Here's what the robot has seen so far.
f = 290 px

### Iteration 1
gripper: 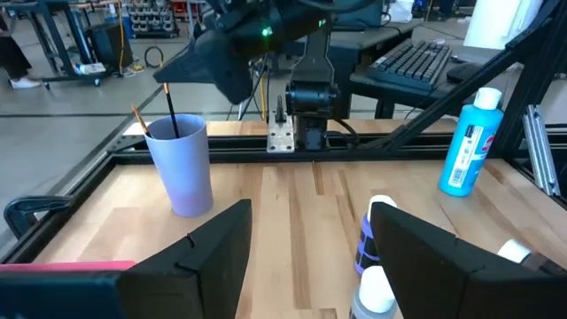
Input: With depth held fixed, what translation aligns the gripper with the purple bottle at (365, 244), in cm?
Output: The move is 7.4 cm to the right and 13.0 cm down.

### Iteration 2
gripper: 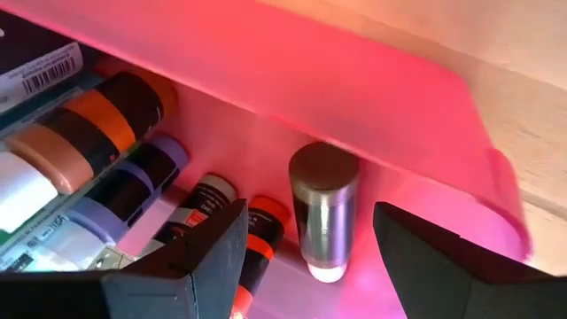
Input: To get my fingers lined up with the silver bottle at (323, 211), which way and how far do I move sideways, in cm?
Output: Best guess: 0.9 cm to the right.
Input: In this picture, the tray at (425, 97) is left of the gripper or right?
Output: Easy: right.
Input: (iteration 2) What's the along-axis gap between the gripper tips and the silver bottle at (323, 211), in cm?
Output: That'd be 3.1 cm.

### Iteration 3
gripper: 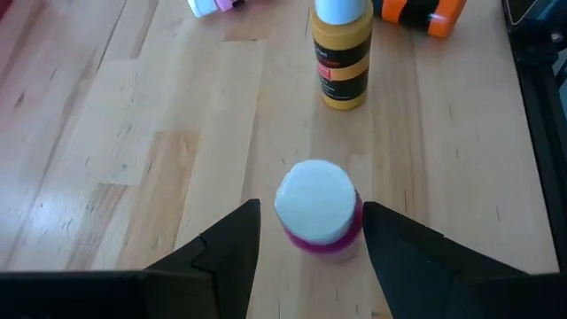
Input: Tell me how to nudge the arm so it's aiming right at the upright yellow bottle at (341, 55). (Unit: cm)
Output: Roughly 2.1 cm to the right and 5.7 cm up.

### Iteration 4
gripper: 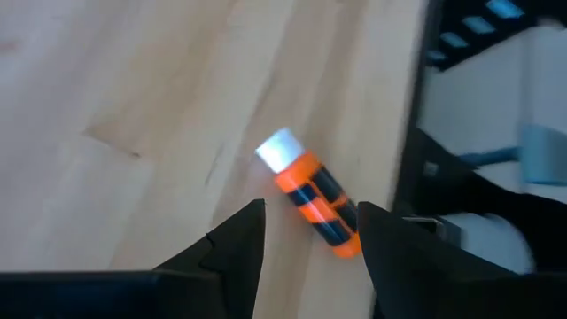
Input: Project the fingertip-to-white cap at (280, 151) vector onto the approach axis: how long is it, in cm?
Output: Around 8.5 cm to go.
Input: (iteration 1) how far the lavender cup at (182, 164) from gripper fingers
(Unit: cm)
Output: It measures 28.7 cm.
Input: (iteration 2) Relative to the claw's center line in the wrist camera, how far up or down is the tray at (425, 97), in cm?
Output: Looks like 4.4 cm up.
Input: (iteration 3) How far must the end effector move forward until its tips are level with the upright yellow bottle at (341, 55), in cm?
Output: 7.7 cm ahead.
